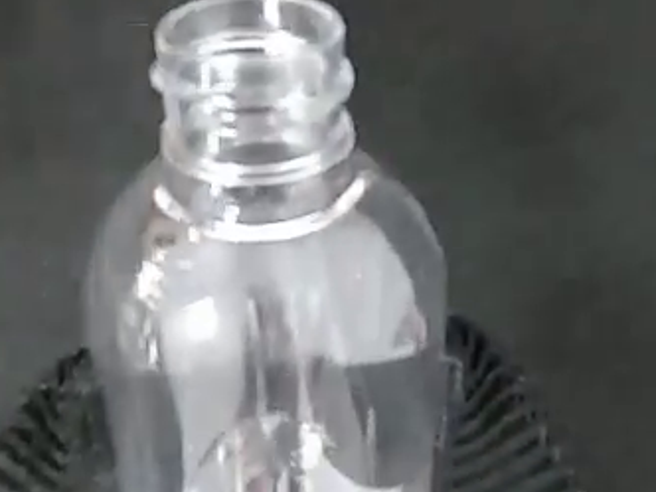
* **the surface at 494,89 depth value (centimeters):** 14
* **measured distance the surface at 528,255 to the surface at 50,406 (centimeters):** 8
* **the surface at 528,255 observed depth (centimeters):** 15
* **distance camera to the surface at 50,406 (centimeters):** 11
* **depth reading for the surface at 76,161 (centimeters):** 15
